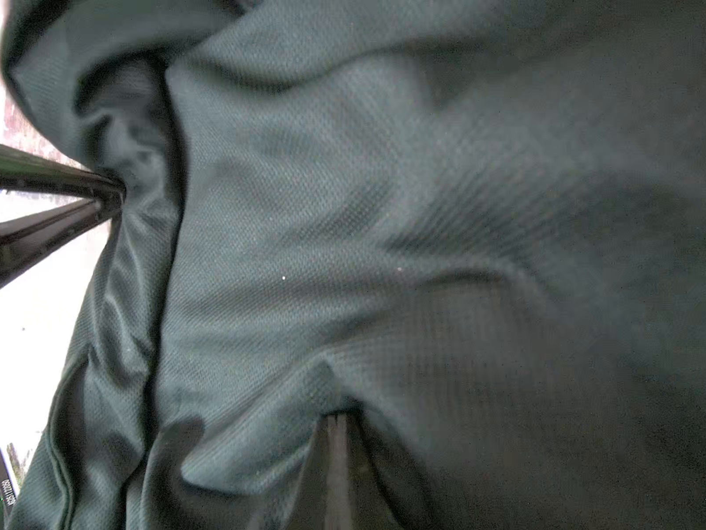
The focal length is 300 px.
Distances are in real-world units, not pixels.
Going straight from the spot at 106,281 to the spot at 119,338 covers 33 mm.
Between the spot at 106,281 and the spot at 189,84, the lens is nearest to the spot at 189,84.
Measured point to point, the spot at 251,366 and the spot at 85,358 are 117 mm apart.
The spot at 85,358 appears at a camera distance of 150 mm.
